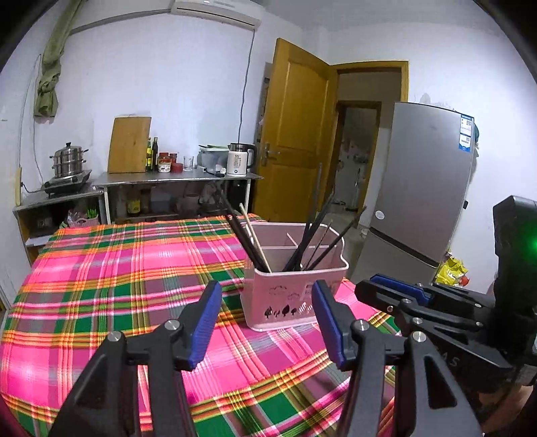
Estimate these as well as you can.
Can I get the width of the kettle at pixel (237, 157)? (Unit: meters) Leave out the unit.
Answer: 0.2
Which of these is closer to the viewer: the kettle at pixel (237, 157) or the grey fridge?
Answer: grey fridge
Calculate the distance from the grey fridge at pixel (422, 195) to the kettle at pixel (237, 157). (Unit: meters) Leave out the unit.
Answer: 1.2
